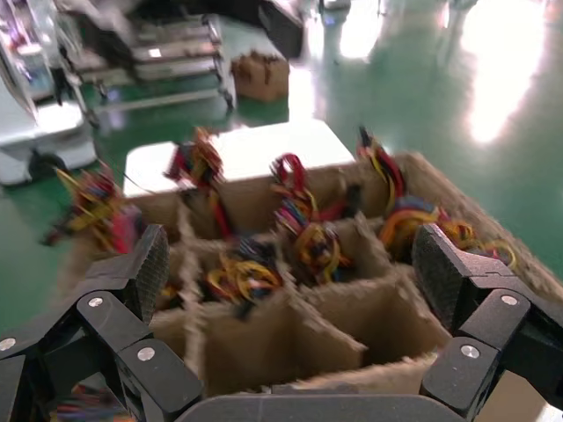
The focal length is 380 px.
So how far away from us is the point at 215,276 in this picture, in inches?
About 14.1 inches from the camera.
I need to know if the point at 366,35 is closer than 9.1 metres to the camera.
Yes
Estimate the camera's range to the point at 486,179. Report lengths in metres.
2.253 metres or so.
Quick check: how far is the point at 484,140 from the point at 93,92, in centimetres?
Around 325.0 centimetres.
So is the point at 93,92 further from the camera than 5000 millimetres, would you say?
No
